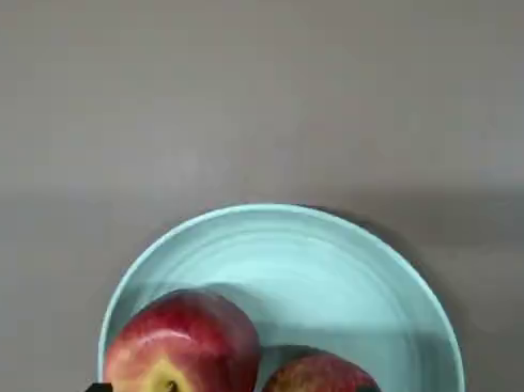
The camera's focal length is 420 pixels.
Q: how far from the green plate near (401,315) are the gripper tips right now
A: 11 centimetres.
